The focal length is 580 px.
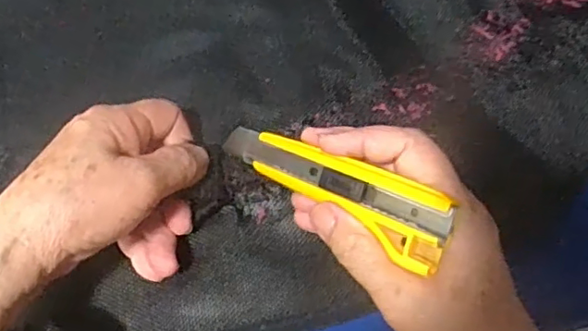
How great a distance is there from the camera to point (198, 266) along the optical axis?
0.35 metres

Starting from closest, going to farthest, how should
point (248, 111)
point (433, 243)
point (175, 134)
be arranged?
point (433, 243), point (175, 134), point (248, 111)

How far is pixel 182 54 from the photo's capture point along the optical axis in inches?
16.01

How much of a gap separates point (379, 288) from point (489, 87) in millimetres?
174

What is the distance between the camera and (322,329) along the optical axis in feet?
1.09

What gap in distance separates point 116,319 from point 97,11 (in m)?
0.21

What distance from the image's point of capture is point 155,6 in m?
0.42

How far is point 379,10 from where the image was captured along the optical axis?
41.5 cm

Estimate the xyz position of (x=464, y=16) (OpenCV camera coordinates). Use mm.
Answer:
(118, -104, 404)

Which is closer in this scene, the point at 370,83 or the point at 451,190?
the point at 451,190

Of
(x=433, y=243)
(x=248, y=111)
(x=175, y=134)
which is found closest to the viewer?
(x=433, y=243)

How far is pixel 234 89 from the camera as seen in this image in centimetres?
39.3

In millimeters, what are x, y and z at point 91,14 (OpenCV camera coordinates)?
(-143, -107, 411)

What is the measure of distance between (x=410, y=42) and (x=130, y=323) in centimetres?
25.5

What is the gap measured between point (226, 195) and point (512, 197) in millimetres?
180

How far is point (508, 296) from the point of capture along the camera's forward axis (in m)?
0.28

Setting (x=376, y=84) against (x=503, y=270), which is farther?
(x=376, y=84)

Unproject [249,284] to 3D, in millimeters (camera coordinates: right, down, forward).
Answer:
(-27, 70, 344)

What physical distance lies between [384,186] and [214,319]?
13.0cm

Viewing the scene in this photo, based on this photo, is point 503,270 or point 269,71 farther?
point 269,71

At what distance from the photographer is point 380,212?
29.1cm

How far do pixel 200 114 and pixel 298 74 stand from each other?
0.233 ft

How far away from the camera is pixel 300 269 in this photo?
342mm
